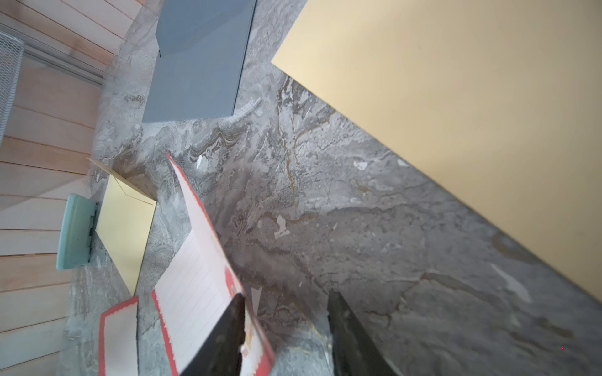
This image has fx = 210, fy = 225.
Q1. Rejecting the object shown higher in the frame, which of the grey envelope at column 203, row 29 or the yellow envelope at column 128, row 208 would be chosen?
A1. The yellow envelope.

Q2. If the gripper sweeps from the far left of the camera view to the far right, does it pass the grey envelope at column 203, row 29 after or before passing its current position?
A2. Before.

